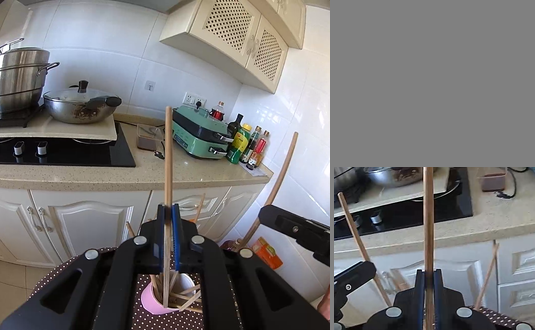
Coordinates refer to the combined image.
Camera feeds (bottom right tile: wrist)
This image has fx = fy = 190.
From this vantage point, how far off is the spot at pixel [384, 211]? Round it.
71cm from the camera.
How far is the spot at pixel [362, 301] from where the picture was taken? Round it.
It's 87cm away.
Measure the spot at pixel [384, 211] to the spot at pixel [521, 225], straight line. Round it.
50cm or so.
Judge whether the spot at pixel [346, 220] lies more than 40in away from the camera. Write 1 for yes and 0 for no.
0
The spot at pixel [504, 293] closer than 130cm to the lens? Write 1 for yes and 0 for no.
1
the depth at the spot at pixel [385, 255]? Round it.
It's 60cm away.
